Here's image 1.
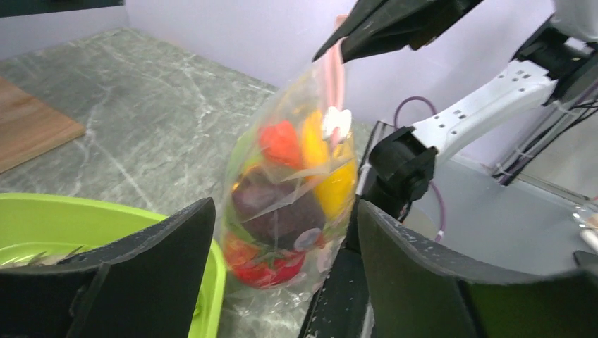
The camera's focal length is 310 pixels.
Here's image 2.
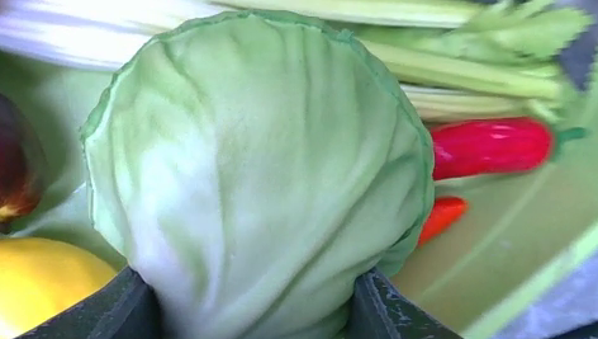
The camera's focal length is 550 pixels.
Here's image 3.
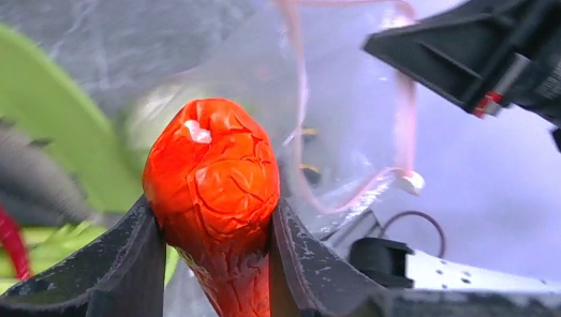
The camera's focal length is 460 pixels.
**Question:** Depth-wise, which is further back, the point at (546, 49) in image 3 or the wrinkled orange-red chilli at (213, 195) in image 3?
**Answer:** the point at (546, 49) in image 3

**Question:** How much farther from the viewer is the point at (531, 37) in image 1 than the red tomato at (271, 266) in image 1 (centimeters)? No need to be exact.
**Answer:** 15 centimeters

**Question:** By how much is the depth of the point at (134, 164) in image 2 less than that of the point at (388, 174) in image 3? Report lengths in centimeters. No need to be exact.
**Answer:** 25 centimeters

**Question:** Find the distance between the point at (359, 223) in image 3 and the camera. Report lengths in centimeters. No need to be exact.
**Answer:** 84 centimeters

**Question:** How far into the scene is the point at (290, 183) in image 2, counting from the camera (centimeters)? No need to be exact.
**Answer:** 11 centimeters

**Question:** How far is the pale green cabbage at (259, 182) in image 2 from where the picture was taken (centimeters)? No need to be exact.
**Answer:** 11 centimeters

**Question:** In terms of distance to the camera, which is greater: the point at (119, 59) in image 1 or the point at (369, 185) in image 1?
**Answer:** the point at (119, 59) in image 1

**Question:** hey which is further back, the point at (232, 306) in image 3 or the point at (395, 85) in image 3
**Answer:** the point at (395, 85) in image 3

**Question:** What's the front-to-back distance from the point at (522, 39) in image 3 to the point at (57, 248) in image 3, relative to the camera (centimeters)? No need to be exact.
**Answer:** 6 centimeters

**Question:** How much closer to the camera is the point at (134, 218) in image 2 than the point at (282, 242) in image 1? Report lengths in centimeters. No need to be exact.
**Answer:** 14 centimeters

